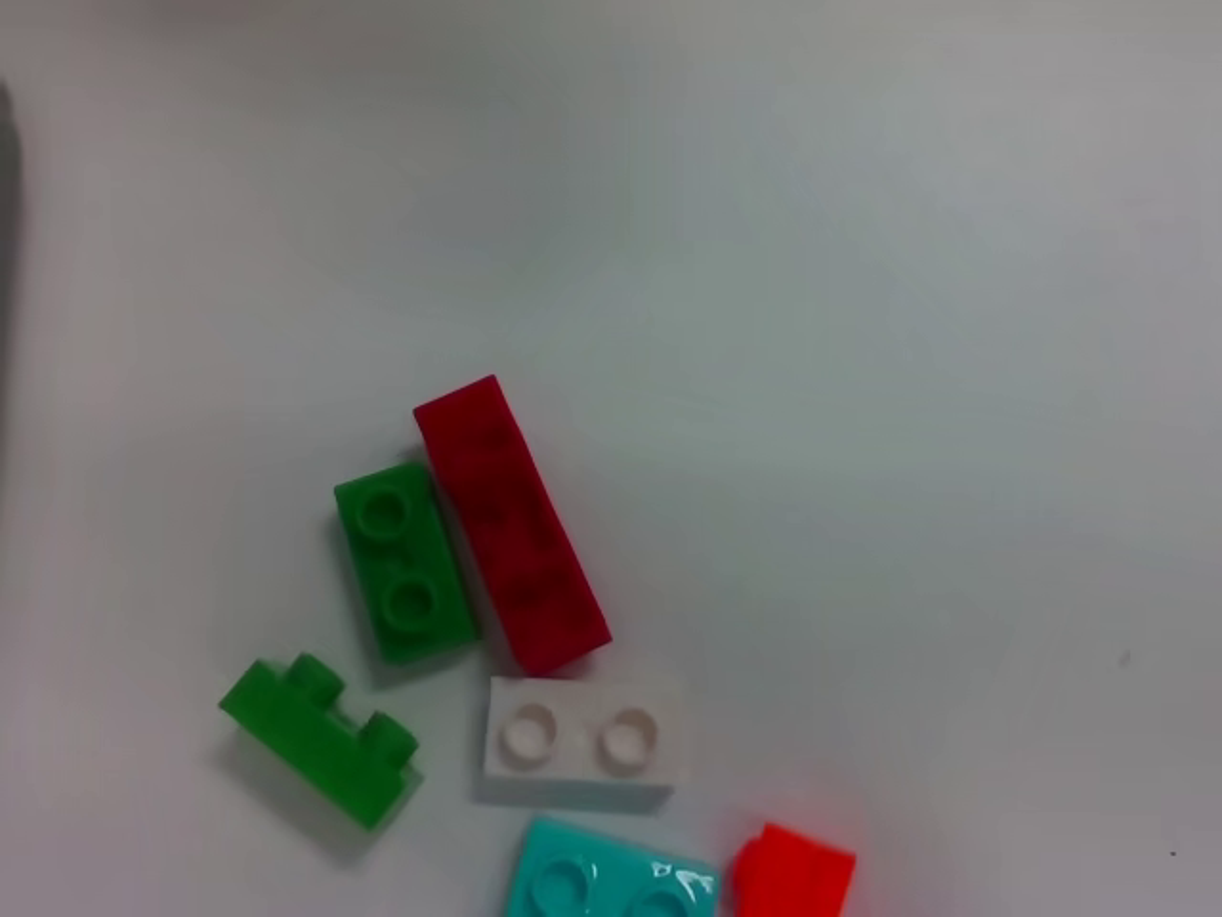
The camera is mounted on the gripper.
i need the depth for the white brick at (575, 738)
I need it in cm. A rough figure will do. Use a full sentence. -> Seen from the camera, the white brick at (575, 738) lies at a depth of 18 centimetres.
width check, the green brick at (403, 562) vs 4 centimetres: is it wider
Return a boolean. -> false
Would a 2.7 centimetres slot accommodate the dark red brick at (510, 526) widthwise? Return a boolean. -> true
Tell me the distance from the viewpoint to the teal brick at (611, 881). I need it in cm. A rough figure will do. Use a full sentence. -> The teal brick at (611, 881) has a depth from the camera of 18 centimetres.
